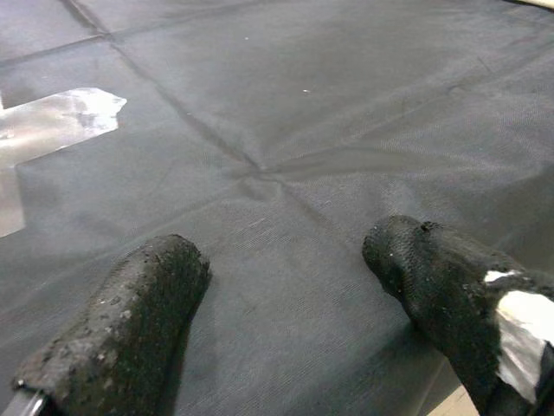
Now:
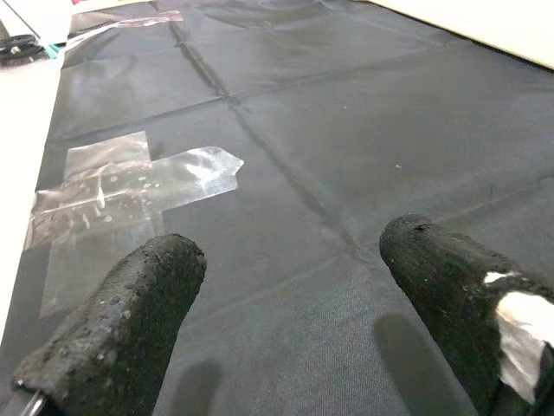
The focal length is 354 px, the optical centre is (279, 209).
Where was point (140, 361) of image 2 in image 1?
on the gripper
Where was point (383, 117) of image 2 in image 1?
[288, 45]
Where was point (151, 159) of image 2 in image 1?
[5, 106]
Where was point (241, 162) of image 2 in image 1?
[124, 101]
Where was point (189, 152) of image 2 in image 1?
[56, 95]
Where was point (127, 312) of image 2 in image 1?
on the gripper
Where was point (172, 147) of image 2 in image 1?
[34, 92]
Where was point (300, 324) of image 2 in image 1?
hidden
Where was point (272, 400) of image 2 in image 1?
hidden
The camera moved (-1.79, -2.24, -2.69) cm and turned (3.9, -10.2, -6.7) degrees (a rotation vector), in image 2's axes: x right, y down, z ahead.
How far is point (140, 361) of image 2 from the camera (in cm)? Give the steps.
Same point in image 1: it moves with the camera, so can't triangulate
Estimated depth ~ 6.5 cm
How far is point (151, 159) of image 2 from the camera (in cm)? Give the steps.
Same point in image 1: (5, 106)
Lens distortion: small
Without the rotation = (5, 106) rotated by (-3.9, 10.2, 6.7) degrees = (108, 117)
Disparity in x = 108 - 151 = -43 px
Pixels from centre = 108 - 279 = -171 px
Depth = (focal length * move right - pixels from centre * move ahead) / disparity = (354 * (-1.79) - (-171) * (-2.69)) / (-43) = (-633.66 - 459.99) / (-43) = -1093.65 / (-43) = 25.4 cm
